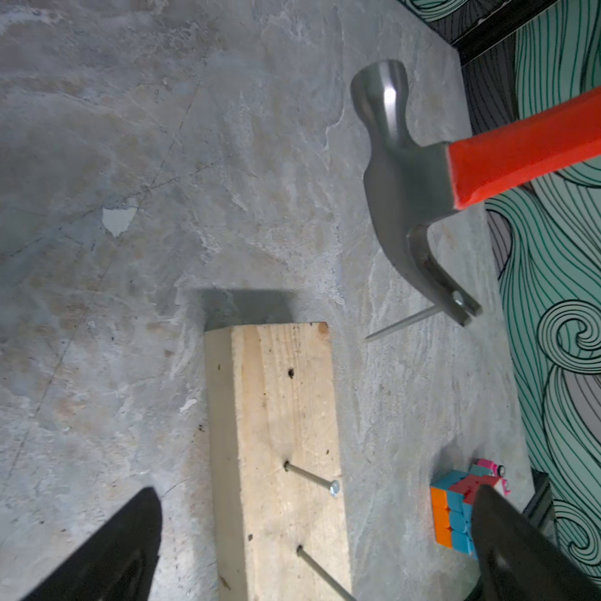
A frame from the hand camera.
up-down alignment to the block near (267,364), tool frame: down by 33 millimetres
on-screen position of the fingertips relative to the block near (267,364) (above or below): below
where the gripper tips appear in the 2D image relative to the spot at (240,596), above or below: above
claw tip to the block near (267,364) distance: 114 millimetres
